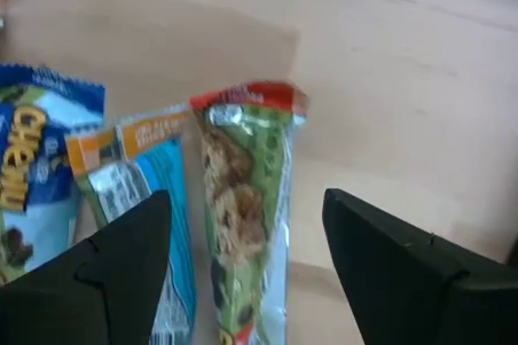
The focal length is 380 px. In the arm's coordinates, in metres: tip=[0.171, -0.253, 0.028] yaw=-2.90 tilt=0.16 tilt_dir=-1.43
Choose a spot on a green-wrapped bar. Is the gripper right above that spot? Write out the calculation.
Green-wrapped bar: pixel (251, 159)
Spot straight below the gripper: (251, 190)
Error right in the image ≈ 0.000 m
Error up in the image ≈ 0.010 m
Image right, in the arm's axes = (cos(yaw), sin(yaw)) = (cos(-2.90), sin(-2.90)) = (-0.971, -0.239)
Image up, in the arm's axes = (-sin(yaw), cos(yaw)) = (0.239, -0.971)
Move = error right · image right + error up · image up = 0.000 · (-0.971, -0.239) + 0.010 · (0.239, -0.971) = (0.002, -0.010) m
Goal = tip + move = (0.171, -0.253) + (0.002, -0.010) = (0.173, -0.263) m
Distance to move = √(0.002² + (-0.010)²) = 0.010 m
Lined up (within 0.02 m)? 0.010 < 0.02, so yes
